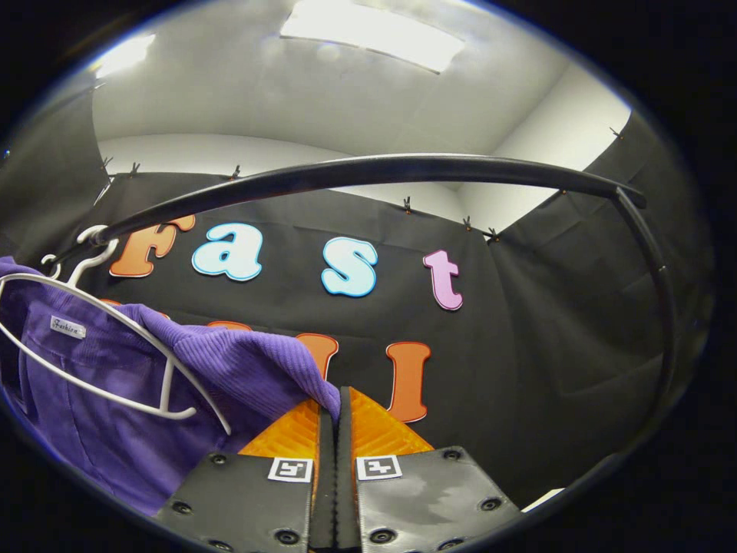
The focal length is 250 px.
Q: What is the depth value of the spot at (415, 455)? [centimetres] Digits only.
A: 6.5
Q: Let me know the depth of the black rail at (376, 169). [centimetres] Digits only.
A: 13.1
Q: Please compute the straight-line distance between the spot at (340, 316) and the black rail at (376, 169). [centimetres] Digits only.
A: 64.8
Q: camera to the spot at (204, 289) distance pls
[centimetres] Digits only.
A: 60.4
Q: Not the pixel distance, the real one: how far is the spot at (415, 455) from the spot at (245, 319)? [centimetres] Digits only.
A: 66.0
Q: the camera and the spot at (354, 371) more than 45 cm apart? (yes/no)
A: Yes
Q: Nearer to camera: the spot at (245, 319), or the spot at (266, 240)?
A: spot at (245, 319)
